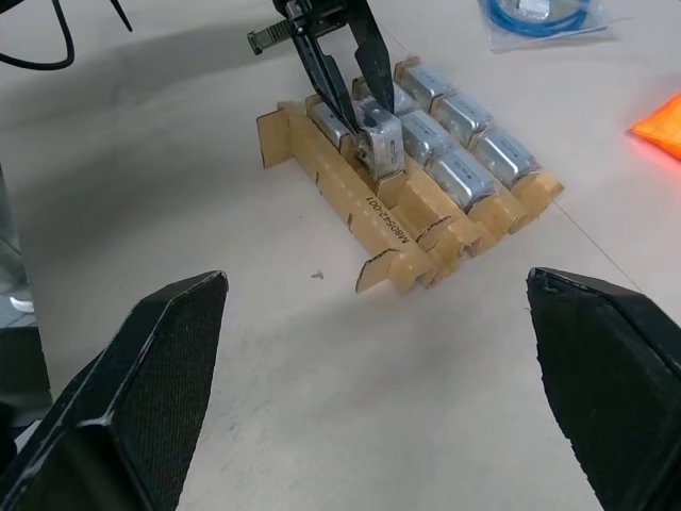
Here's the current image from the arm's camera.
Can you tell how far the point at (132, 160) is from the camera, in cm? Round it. 34
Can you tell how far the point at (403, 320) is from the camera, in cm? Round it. 29
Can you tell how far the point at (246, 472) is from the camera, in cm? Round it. 24
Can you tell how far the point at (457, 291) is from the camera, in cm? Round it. 30
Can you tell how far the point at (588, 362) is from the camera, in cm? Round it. 7
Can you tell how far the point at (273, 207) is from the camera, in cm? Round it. 33
